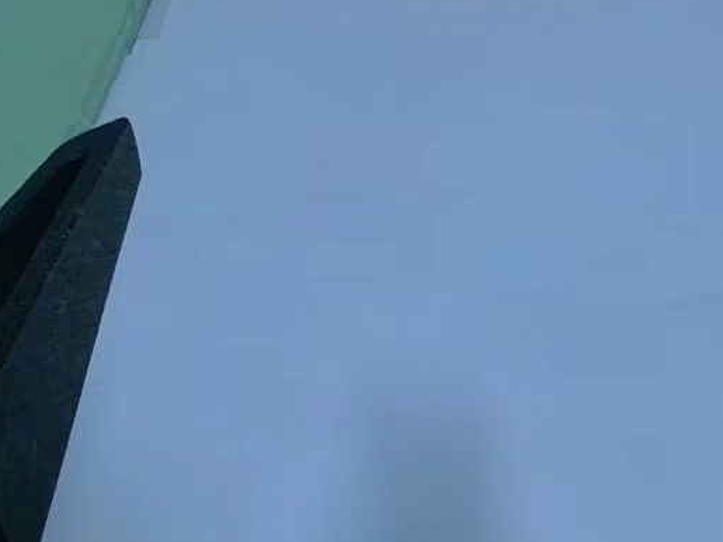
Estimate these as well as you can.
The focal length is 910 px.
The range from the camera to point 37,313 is 0.089 meters.
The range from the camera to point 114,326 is 0.260 meters.
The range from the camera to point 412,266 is 0.287 meters.
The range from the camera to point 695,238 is 0.312 meters.
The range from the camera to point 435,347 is 0.269 meters.
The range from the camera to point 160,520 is 0.228 meters.
